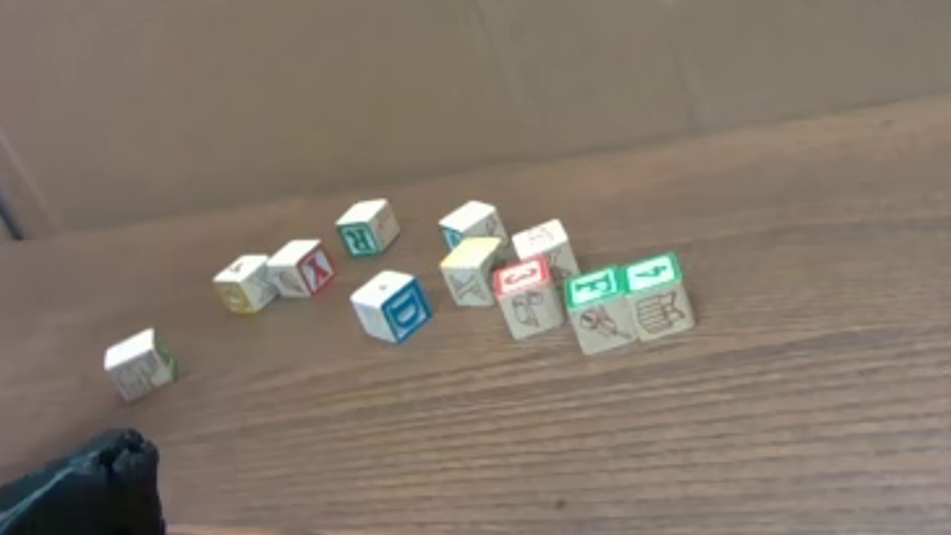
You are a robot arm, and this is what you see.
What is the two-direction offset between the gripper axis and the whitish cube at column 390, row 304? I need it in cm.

left 12.8cm, then down 21.1cm

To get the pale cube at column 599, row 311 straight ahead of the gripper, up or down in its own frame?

down

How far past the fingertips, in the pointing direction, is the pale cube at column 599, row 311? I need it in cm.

29.1cm

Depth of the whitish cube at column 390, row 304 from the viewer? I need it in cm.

50.3cm

